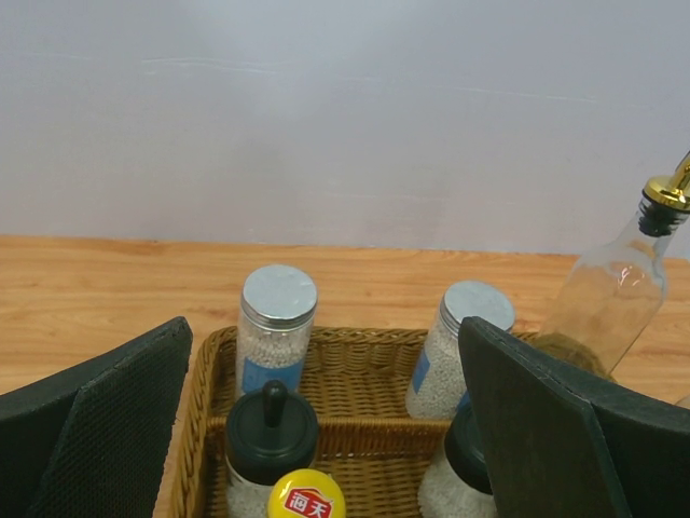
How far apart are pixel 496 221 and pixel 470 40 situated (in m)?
0.258

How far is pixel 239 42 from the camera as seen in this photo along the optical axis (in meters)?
0.486

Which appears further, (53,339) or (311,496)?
(53,339)

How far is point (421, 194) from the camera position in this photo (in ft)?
2.070

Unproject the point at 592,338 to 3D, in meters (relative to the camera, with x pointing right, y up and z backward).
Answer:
(0.200, -0.064, -0.381)

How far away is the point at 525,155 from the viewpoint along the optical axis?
0.615m

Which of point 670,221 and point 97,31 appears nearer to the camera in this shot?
point 670,221

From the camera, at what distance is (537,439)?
3.83 inches

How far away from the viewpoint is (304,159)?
577mm

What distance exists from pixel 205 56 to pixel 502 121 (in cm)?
35.8

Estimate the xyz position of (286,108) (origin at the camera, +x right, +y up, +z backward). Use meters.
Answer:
(-0.068, 0.173, -0.536)

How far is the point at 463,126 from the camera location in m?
0.579

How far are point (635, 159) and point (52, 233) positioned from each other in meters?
0.787

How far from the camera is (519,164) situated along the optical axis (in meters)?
0.622

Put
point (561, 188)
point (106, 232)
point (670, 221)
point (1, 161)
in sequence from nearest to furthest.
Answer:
point (670, 221), point (1, 161), point (106, 232), point (561, 188)

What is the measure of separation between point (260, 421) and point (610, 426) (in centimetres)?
26.3

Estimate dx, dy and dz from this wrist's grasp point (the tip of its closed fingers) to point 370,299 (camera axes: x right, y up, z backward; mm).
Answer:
(37, -31, -440)

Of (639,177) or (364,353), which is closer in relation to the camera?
(364,353)

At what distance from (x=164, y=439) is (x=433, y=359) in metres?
0.301

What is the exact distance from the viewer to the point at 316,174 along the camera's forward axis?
0.592 meters

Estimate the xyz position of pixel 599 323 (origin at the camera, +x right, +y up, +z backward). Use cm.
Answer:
(20.0, -5.0, -36.9)

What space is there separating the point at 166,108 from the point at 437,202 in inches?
14.25

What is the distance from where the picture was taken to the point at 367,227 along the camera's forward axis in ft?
2.145

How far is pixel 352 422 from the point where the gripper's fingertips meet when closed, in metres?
0.260

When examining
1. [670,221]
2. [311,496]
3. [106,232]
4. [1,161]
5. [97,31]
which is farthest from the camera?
[106,232]

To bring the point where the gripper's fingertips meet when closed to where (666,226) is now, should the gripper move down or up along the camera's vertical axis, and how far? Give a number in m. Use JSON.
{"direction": "up", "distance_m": 0.042}

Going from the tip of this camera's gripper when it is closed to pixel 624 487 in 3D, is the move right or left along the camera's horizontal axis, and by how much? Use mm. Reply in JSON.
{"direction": "right", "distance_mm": 48}
